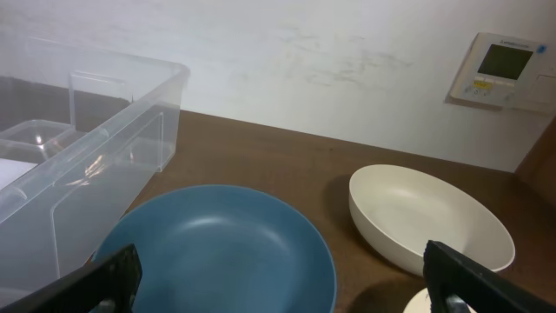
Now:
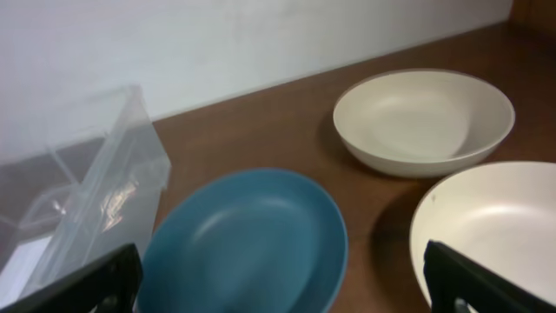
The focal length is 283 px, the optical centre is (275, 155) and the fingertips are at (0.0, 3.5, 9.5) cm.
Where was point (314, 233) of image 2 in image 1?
[297, 281]
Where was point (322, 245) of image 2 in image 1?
[302, 296]
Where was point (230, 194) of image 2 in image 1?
[226, 204]
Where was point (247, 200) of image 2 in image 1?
[239, 218]
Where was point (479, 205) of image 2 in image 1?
out of view
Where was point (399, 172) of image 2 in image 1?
[396, 258]
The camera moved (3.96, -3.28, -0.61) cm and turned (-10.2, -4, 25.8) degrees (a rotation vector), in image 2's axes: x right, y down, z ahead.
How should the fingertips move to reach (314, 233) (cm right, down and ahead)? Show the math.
Same point in image 1: (297, 281)
Lens distortion: small
Without the rotation = (297, 281) rotated by (10.2, 4, -25.8) degrees = (354, 202)
Parallax in x = 354 - 314 = 40 px
Pixels from centre = 354 - 275 = 79 px
Depth = (focal length * move right - pixels from centre * move ahead) / parallax = (283 * 3.96 - 79 * (-0.61)) / 40 = (1120.68 - (-48.19)) / 40 = 1168.87 / 40 = 29.2 cm
Right of the camera = (x - centre x) * depth / focal length = (314 - 275) * 29.2 / 283 = 4.0 cm
Down from the camera = (y - centre y) * depth / focal length = (233 - 155) * 29.2 / 283 = 8.0 cm
Offset = (right, down, depth) - fingertips = (4.0, 8.0, 29.2) - (0.0, 3.5, 9.5) = (4.0, 4.5, 19.7) cm
Is that point where the fingertips would close? no
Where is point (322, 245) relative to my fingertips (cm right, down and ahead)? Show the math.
Same point in image 1: (302, 296)
Lens distortion: small
Without the rotation = (302, 296) rotated by (10.2, 4, -25.8) degrees = (365, 213)
Parallax in x = 365 - 322 = 43 px
Pixels from centre = 365 - 275 = 90 px
Depth = (focal length * move right - pixels from centre * move ahead) / parallax = (283 * 3.96 - 90 * (-0.61)) / 43 = (1120.68 - (-54.9)) / 43 = 1175.58 / 43 = 27.3 cm
Right of the camera = (x - centre x) * depth / focal length = (322 - 275) * 27.3 / 283 = 4.5 cm
Down from the camera = (y - centre y) * depth / focal length = (245 - 155) * 27.3 / 283 = 8.7 cm
Offset = (right, down, depth) - fingertips = (4.5, 8.7, 27.3) - (0.0, 3.5, 9.5) = (4.5, 5.2, 17.8) cm
Is that point where the fingertips would close? no
